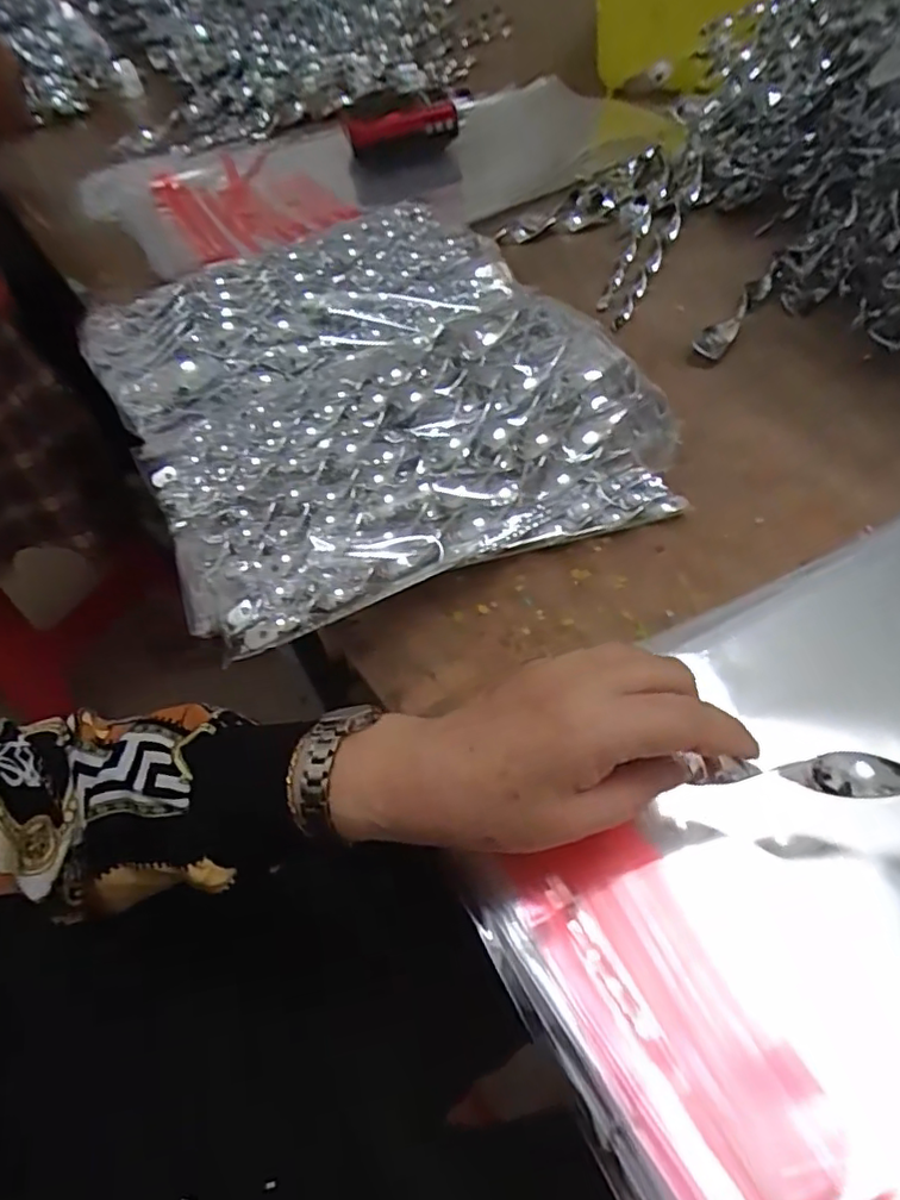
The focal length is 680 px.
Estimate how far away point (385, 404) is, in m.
0.42
